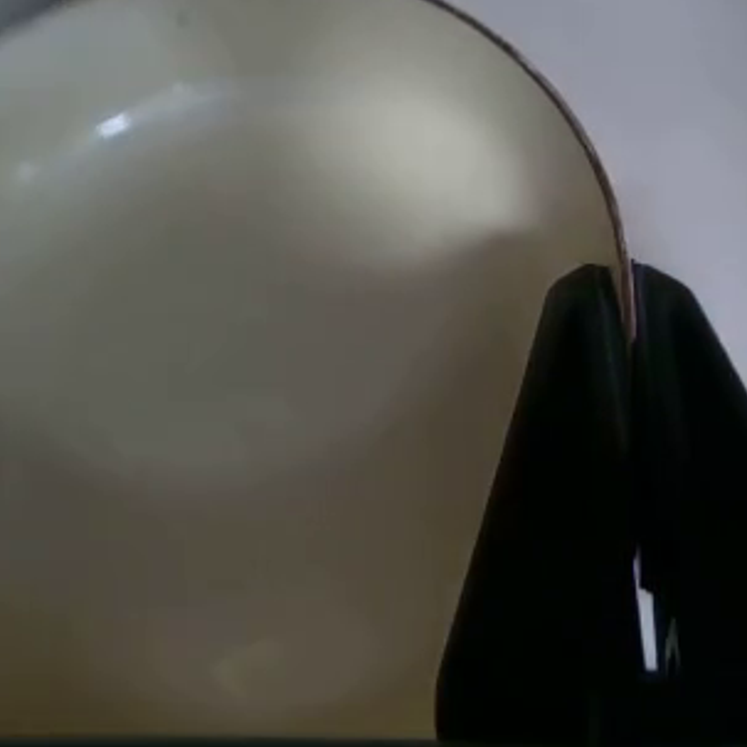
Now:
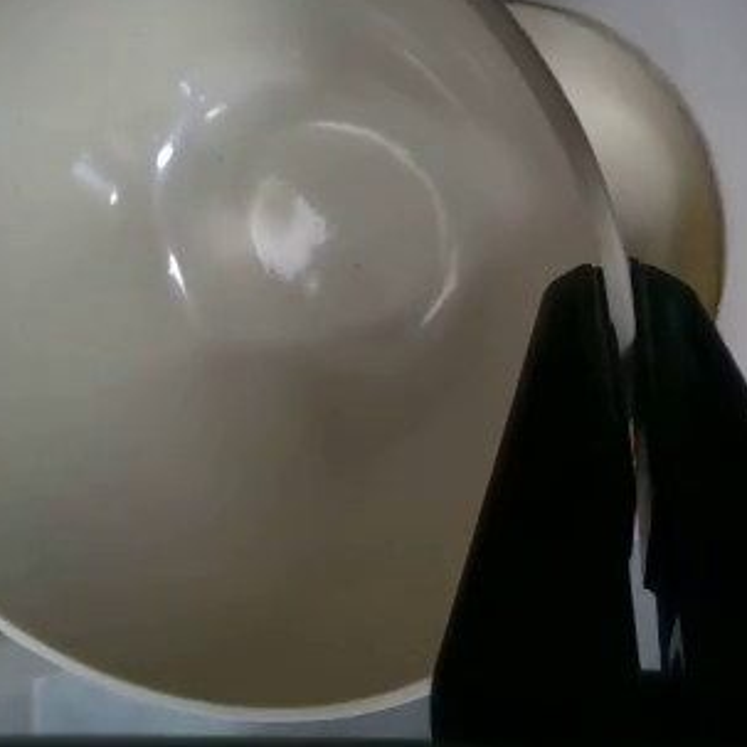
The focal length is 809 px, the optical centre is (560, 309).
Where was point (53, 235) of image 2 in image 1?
out of view
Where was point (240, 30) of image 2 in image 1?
out of view
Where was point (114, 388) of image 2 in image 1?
out of view
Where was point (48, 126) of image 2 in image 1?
out of view
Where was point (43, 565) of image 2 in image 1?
out of view
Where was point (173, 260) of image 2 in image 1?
out of view
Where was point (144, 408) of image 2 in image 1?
out of view
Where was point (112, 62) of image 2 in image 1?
out of view
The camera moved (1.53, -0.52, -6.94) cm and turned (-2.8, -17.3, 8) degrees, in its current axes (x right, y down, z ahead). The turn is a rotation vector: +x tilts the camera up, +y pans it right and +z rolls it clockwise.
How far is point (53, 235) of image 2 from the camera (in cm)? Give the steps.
In image 1: out of view, so can't triangulate
Estimated depth ≈ 17.4 cm
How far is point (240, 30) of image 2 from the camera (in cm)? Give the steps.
In image 1: out of view, so can't triangulate
Estimated depth ≈ 16.0 cm
